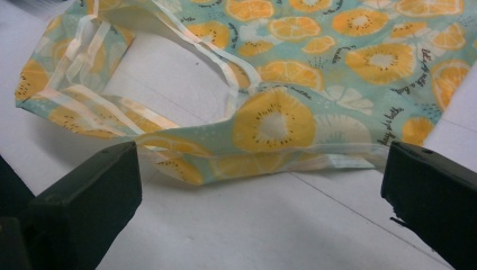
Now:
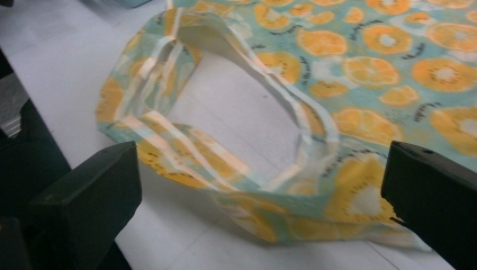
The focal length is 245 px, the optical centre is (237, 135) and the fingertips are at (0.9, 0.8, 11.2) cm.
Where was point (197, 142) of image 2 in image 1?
[129, 111]
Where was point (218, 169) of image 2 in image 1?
[146, 129]
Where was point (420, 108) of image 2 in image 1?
[337, 52]
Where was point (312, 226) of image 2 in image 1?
[234, 163]
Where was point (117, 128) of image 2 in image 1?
[33, 100]
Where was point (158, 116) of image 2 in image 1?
[82, 88]
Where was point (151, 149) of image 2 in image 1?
[67, 113]
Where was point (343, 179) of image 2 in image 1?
[247, 107]
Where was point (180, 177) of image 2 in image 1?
[97, 132]
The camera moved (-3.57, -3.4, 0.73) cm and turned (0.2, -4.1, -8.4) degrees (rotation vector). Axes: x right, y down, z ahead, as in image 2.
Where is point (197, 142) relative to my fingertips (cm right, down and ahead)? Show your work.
Same point in image 1: (129, 111)
Lens distortion: small
Without the rotation = (129, 111) rotated by (-0.2, 4.1, 8.4) degrees = (154, 99)
Parallax in x = 154 − 197 = -43 px
Pixels from centre = 154 − 237 = -83 px
Depth = (focal length × move right − pixels from centre × move ahead) ÷ parallax = (245 × (-3.57) − (-83) × 0.73) ÷ (-43) = (-874.65 − (-60.59)) ÷ (-43) = -814.06 ÷ (-43) = 18.9 cm
Right of the camera = (x − centre x) × depth ÷ focal length = (197 − 237) × 18.9 ÷ 245 = -3.1 cm
Down from the camera = (y − centre y) × depth ÷ focal length = (142 − 135) × 18.9 ÷ 245 = 0.5 cm
Offset = (right, down, depth) − fingertips = (-3.1, 0.5, 18.9) − (0.9, 0.8, 11.2) = (-4.0, -0.3, 7.7) cm
Between the fingers? no
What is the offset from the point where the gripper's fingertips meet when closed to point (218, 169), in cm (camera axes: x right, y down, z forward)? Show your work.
Same point in image 1: (146, 129)
Lens distortion: small
Without the rotation = (146, 129) rotated by (-0.2, 4.1, 8.4) degrees = (167, 118)
Parallax in x = 167 − 218 = -51 px
Pixels from centre = 167 − 237 = -70 px
Depth = (focal length × move right − pixels from centre × move ahead) ÷ parallax = (245 × (-3.57) − (-70) × 0.73) ÷ (-51) = (-874.65 − (-51.1)) ÷ (-51) = -823.55 ÷ (-51) = 16.1 cm
Right of the camera = (x − centre x) × depth ÷ focal length = (218 − 237) × 16.1 ÷ 245 = -1.2 cm
Down from the camera = (y − centre y) × depth ÷ focal length = (169 − 135) × 16.1 ÷ 245 = 2.2 cm
Offset = (right, down, depth) − fingertips = (-1.2, 2.2, 16.1) − (0.9, 0.8, 11.2) = (-2.1, 1.4, 4.9) cm
Between the fingers? no
